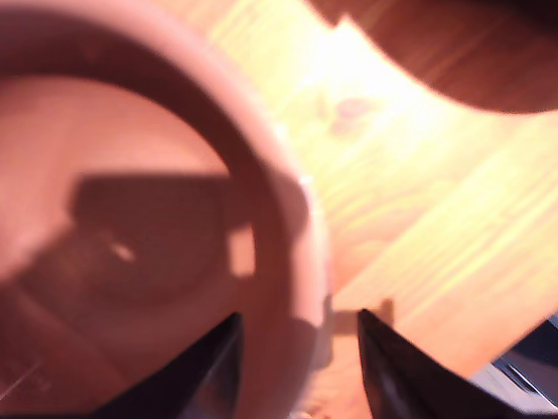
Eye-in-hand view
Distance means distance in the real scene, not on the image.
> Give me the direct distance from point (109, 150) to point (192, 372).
~159 millimetres
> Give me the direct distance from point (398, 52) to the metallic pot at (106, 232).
~173 millimetres
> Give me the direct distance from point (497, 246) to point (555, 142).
~60 millimetres
